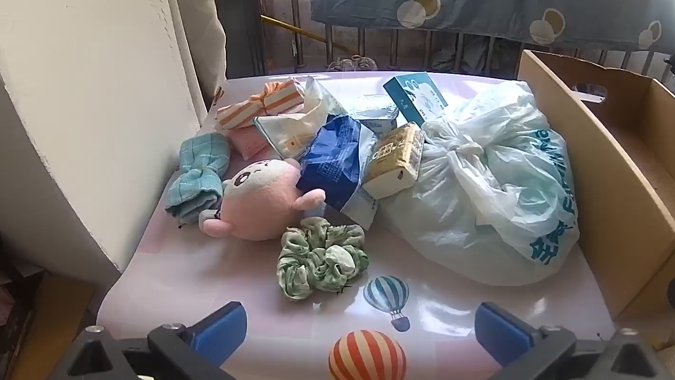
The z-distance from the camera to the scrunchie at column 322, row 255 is 0.29m.
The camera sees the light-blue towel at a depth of 0.41m.
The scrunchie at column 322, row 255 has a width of 0.07m.
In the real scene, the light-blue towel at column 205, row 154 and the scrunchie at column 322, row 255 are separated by 0.24m, point to point.
